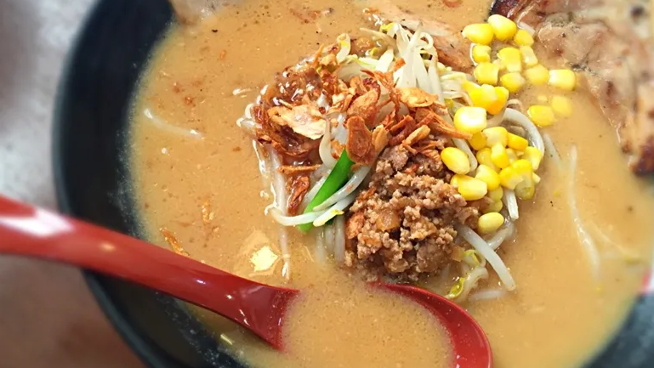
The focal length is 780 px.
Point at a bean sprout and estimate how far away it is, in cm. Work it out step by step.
Pixel: (577, 217)
Opposite edges: (571, 148), (596, 275)
Size in pixels = √((596 - 571)² + (275 - 148)²) = 129 px
True size ≈ 4.3 cm
Depth = focal length · true size / size in pixels = 780 · 4.3 / 129 = 26.0 cm
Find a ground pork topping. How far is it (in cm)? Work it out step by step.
Pixel: (405, 217)
Opposite edges: (379, 277), (432, 156)
Size in pixels = √((432 - 379)² + (277 - 156)²) = 132 px
True size ≈ 4.1 cm
Depth = focal length · true size / size in pixels = 780 · 4.1 / 132 = 24.2 cm
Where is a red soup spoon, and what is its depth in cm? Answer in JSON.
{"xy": [207, 286], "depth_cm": 22.3}
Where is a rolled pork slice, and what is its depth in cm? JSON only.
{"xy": [617, 36], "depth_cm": 27.0}
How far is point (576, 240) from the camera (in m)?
0.261
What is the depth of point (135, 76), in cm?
27.4
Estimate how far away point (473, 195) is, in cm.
24.8
